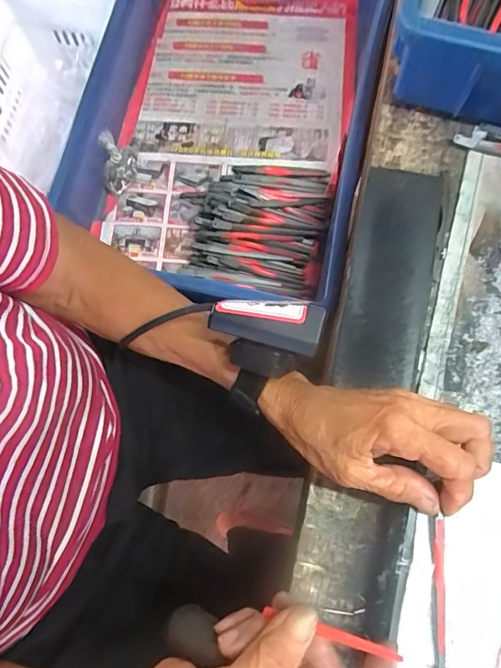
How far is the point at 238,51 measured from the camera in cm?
54.4

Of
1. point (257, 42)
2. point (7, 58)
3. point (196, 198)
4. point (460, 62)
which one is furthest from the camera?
point (7, 58)

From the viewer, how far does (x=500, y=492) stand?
0.820ft

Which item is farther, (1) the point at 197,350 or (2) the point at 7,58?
(2) the point at 7,58

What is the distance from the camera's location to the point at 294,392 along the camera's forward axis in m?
0.271

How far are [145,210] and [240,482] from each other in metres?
0.610

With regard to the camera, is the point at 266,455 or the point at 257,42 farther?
the point at 257,42

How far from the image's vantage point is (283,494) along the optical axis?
866 millimetres

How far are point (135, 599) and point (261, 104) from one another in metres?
0.534

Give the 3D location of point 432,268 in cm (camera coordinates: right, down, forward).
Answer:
(13.8, -4.8, 33.4)

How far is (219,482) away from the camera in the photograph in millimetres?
889

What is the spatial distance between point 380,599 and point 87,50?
73.9cm

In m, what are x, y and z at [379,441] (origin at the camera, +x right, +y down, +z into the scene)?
(0.072, 0.061, 0.234)

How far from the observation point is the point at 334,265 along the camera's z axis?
1.204ft

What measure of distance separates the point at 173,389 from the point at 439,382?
0.226 metres

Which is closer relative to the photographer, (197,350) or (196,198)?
(197,350)

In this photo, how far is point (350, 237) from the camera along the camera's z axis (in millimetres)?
358

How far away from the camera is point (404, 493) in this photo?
241mm

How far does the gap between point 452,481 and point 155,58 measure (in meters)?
0.559

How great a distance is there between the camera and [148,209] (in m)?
0.490

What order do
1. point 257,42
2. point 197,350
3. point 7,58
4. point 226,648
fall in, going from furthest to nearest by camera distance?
1. point 7,58
2. point 257,42
3. point 197,350
4. point 226,648

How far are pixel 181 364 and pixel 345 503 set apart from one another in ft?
0.506

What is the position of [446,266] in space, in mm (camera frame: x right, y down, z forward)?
(154, -51, 344)
